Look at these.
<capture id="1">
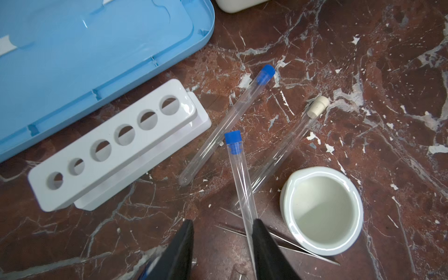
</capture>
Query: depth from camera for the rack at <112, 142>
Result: 129 mm
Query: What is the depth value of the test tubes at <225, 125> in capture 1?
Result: 185 mm
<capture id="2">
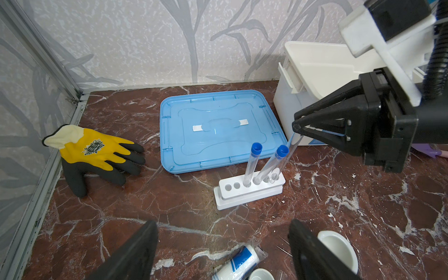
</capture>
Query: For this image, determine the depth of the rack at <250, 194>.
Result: 323 mm
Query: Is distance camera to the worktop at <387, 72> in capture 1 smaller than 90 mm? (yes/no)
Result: No
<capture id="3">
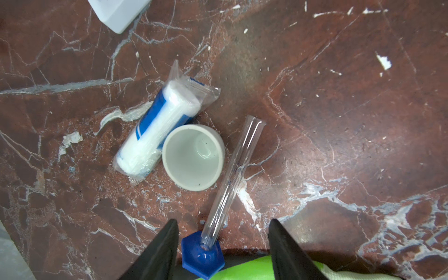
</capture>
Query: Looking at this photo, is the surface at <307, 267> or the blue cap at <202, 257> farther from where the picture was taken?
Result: The blue cap at <202, 257>
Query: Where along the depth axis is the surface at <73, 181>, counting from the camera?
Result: 196 mm
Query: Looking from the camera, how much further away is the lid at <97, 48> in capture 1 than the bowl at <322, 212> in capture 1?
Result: 27 mm
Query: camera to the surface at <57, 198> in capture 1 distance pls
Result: 122 mm
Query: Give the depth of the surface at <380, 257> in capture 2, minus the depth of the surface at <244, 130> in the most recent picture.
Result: 184 mm
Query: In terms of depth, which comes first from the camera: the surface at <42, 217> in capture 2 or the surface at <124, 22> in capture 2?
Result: The surface at <42, 217> in capture 2
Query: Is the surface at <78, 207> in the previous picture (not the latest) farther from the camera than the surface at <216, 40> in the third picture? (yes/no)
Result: Yes
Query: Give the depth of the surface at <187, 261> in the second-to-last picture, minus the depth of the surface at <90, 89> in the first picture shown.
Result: 103 mm
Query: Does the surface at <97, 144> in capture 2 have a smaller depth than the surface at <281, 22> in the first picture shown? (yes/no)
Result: No
